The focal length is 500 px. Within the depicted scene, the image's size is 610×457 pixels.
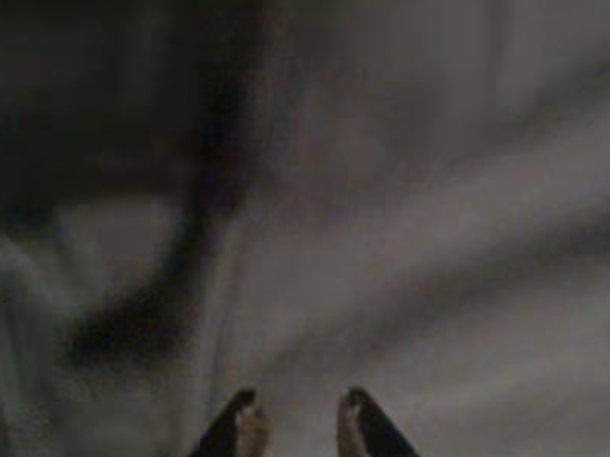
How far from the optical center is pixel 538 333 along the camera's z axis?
0.186 metres

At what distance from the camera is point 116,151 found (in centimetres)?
14.1

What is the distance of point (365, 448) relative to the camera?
2.77 inches

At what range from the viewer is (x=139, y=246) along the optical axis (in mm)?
149

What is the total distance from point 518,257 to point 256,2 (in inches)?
4.77

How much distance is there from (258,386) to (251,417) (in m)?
0.090

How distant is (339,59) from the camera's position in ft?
0.485

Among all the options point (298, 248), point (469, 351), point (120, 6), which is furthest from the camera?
point (469, 351)

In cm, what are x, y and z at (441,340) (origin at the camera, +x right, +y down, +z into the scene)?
(4.9, 4.0, 17.9)

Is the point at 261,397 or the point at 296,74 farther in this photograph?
the point at 261,397

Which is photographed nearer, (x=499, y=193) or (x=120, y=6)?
(x=120, y=6)

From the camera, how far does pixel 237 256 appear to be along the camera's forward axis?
0.512ft

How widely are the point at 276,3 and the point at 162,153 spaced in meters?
0.053

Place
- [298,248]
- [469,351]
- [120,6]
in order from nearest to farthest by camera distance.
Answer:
[120,6] → [298,248] → [469,351]

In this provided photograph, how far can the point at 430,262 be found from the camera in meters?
0.170

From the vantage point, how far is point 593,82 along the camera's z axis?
166 millimetres

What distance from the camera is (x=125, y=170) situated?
143mm

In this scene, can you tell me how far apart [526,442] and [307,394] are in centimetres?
9.6

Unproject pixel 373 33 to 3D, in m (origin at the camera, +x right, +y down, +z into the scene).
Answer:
(0.020, -0.058, 0.148)

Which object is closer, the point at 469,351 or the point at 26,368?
the point at 26,368

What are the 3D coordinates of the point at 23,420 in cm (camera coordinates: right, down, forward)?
(-8.9, 6.1, 15.5)

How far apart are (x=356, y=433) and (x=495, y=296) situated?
119 mm

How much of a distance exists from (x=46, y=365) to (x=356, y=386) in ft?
0.333
